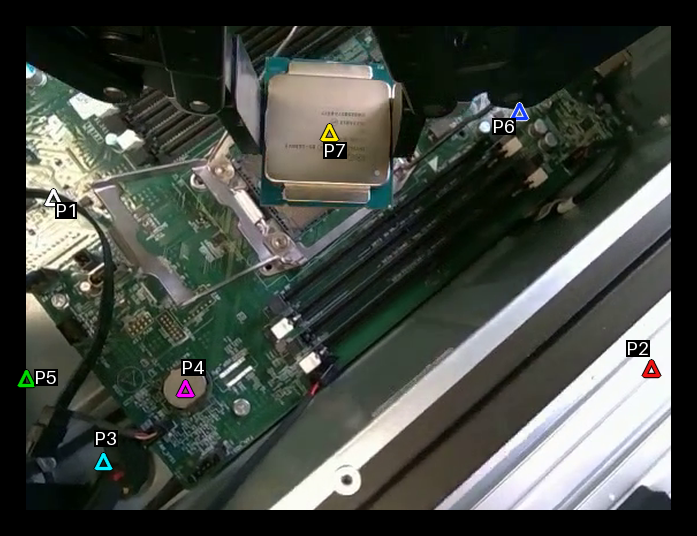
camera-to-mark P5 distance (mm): 230
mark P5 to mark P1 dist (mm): 93
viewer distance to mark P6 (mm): 251
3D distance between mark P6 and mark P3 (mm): 287
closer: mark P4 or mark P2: mark P4
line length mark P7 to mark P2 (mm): 243
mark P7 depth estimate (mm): 139
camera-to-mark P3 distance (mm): 228
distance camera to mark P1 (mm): 217
